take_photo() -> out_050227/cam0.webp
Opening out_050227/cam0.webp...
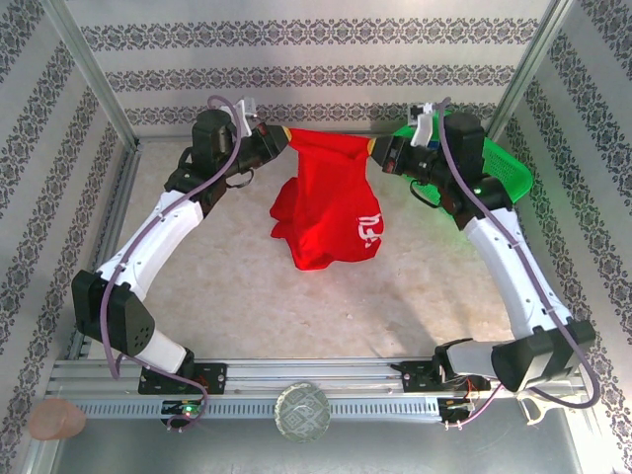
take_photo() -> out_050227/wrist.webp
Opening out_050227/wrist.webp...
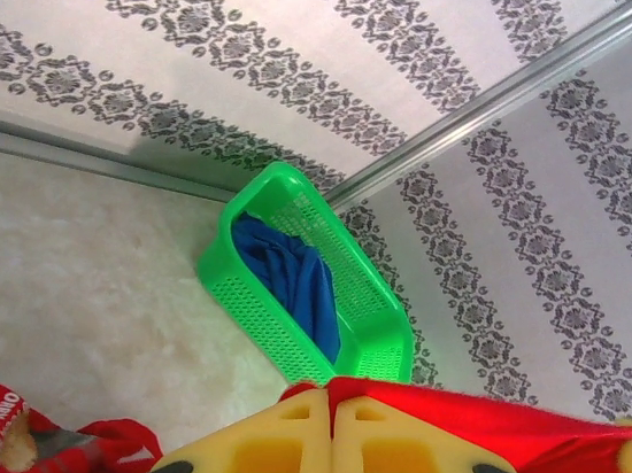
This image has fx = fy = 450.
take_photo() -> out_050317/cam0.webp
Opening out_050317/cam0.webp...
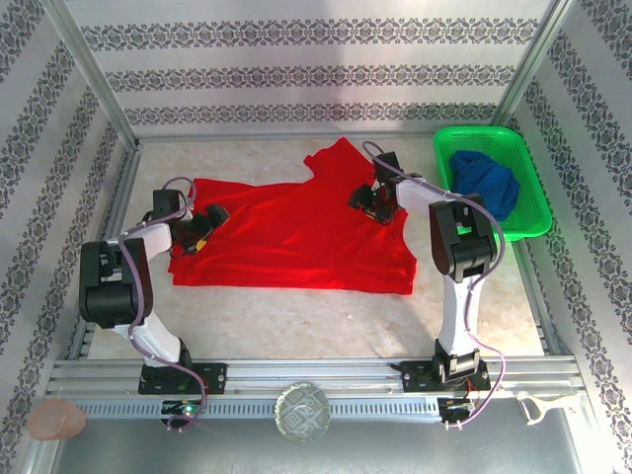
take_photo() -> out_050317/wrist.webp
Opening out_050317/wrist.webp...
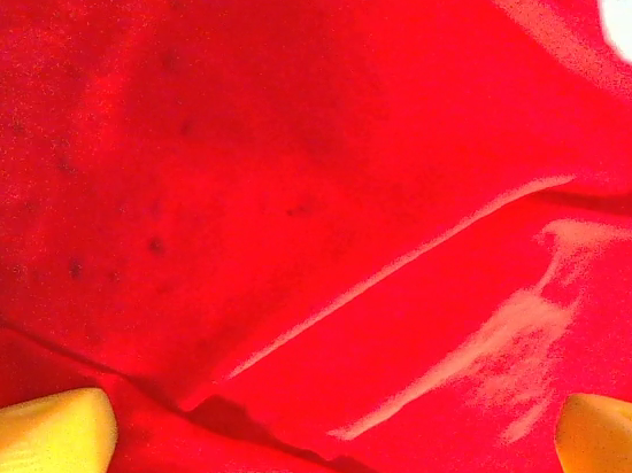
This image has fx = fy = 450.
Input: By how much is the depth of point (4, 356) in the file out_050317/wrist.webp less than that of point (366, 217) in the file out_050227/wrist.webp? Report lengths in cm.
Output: 77.2
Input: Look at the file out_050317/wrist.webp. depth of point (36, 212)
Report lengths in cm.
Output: 8.5
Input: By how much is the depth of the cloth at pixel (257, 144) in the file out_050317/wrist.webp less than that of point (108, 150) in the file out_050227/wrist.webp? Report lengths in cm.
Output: 45.4
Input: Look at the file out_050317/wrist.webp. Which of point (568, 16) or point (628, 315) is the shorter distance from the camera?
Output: point (568, 16)
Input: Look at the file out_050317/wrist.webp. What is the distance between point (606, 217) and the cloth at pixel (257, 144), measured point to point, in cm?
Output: 17.3
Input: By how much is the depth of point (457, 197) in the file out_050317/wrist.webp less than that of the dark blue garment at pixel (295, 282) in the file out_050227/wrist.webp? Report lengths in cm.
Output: 46.2
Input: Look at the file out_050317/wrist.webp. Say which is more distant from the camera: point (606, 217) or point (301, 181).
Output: point (606, 217)
